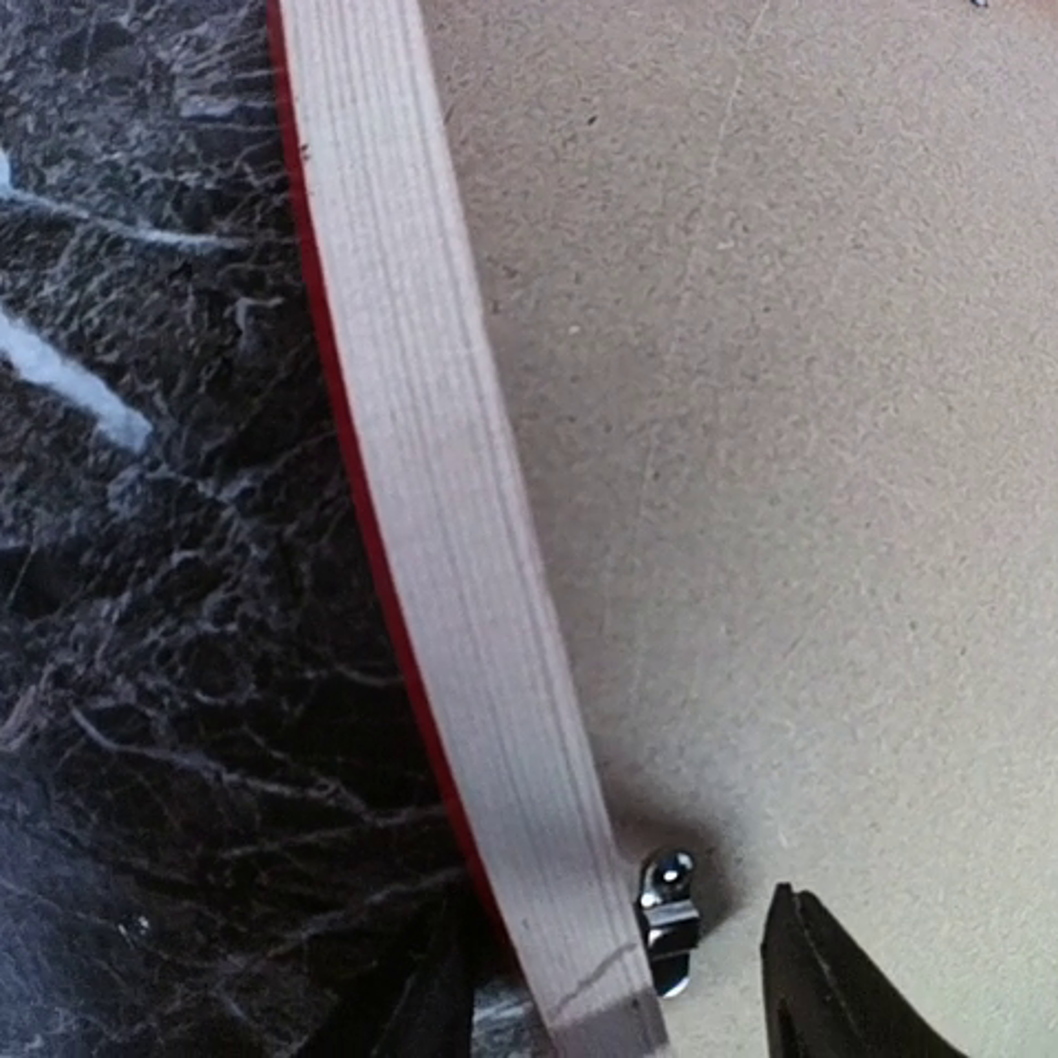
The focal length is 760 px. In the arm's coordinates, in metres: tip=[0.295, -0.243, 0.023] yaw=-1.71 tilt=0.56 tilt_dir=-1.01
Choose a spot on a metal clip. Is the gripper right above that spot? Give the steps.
Metal clip: at (671, 924)
Where the gripper would land: (618, 932)
Offset right in the image ≈ 0.011 m
Offset up in the image ≈ -0.006 m
Image right, in the arm's axes = (cos(yaw), sin(yaw)) = (cos(-1.71), sin(-1.71)) = (-0.139, -0.990)
Image up, in the arm's axes = (-sin(yaw), cos(yaw)) = (0.990, -0.139)
Move = offset right × image right + offset up × image up = 0.011 × (-0.139, -0.990) + (-0.006) × (0.990, -0.139) = (-0.007, -0.010) m
New position = tip + move = (0.295, -0.243) + (-0.007, -0.010) = (0.288, -0.253) m
Length of the move = √((-0.007)² + (-0.010)²) = 0.012 m
Lined up (within 0.02 m)? 0.012 < 0.02, so yes
